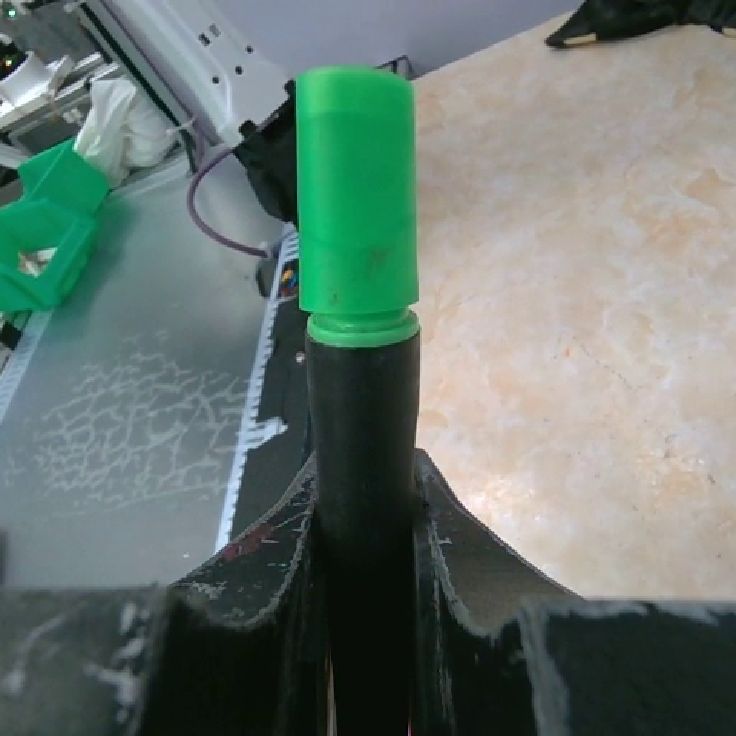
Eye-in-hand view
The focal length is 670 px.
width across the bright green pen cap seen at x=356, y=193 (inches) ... 0.6
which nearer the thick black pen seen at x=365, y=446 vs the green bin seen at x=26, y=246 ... thick black pen
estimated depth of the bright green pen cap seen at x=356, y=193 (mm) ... 82
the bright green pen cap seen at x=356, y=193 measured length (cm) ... 3.4
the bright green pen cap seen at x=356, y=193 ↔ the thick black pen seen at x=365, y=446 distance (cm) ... 3.4
